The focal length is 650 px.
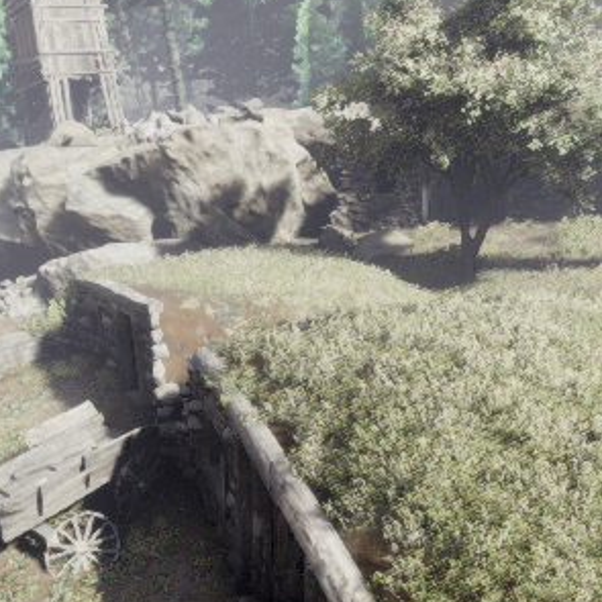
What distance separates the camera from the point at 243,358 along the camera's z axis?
375 inches

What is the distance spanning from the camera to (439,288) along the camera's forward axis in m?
17.1

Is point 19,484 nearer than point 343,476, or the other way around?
point 343,476

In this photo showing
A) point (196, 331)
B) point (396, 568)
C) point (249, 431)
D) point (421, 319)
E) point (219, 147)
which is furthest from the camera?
point (219, 147)

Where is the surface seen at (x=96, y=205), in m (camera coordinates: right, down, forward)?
(-6.75, -3.15, 20.63)

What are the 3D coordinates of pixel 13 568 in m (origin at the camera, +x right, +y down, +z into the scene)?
(-4.47, 4.13, 9.59)

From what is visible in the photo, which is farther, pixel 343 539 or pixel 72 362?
pixel 72 362

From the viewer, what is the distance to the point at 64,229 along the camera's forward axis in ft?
69.9

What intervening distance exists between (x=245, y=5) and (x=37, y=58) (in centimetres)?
1672

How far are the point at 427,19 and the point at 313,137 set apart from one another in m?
10.8

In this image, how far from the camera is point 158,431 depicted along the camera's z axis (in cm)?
1119

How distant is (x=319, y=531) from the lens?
6.08 m

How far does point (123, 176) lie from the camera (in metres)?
20.6

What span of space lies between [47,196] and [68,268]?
9.12ft

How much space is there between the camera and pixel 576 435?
624 centimetres

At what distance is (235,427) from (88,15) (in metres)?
25.9

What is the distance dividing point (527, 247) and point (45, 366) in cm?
1318

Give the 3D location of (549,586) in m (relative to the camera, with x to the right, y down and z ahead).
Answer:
(1.71, 2.02, 4.92)

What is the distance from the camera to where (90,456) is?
1008cm

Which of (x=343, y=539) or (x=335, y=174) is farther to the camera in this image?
(x=335, y=174)

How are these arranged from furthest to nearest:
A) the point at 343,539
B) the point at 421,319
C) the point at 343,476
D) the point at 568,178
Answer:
the point at 568,178
the point at 421,319
the point at 343,476
the point at 343,539

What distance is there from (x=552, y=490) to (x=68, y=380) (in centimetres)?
1257

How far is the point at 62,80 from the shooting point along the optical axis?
1067 inches
